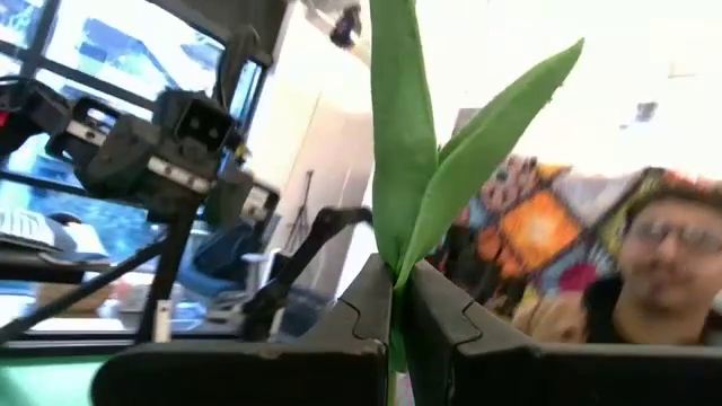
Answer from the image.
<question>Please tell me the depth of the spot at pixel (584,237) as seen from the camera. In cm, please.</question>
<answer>168.7</answer>
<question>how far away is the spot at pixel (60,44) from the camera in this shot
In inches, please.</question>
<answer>106.6</answer>
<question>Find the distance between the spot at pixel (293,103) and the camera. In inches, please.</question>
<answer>139.0</answer>
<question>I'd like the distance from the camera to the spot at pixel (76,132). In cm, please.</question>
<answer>28.8</answer>
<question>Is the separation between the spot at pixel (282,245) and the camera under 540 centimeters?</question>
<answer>yes</answer>
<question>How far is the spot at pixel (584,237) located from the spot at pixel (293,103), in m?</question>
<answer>2.761</answer>
